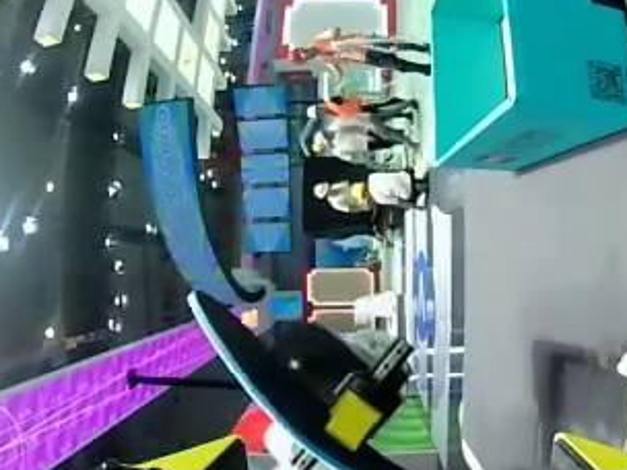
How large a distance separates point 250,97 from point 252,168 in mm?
1401

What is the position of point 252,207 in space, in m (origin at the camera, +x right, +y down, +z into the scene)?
(-1.146, -0.531, 8.165)

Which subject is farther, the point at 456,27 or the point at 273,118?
the point at 273,118

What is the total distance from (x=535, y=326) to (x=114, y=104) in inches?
318.40

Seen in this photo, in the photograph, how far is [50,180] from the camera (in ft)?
19.300

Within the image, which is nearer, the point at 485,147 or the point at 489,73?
the point at 485,147

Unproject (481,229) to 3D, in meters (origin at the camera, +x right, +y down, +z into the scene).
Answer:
(0.356, -0.016, 0.886)

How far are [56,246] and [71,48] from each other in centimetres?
311.1

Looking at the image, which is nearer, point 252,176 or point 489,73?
point 489,73

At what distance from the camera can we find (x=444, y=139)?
0.691 meters

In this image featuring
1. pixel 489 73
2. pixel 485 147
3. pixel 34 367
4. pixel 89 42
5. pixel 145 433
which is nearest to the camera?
pixel 485 147

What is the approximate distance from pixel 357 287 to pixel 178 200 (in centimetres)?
376.5

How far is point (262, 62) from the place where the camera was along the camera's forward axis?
8227 millimetres

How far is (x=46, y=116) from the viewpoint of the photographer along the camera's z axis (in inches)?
221.07

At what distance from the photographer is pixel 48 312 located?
589.5cm

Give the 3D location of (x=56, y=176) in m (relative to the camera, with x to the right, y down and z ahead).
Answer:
(-4.074, -1.015, 6.013)

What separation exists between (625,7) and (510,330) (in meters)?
0.566

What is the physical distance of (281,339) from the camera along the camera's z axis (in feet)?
1.163

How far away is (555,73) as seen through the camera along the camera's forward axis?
324 mm

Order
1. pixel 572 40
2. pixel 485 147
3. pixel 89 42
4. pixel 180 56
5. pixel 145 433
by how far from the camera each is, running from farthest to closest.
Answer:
pixel 180 56, pixel 145 433, pixel 89 42, pixel 485 147, pixel 572 40

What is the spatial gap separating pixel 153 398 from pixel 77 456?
2.133 meters

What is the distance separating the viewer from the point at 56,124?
5.868 meters

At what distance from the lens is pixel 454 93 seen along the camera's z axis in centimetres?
69.0
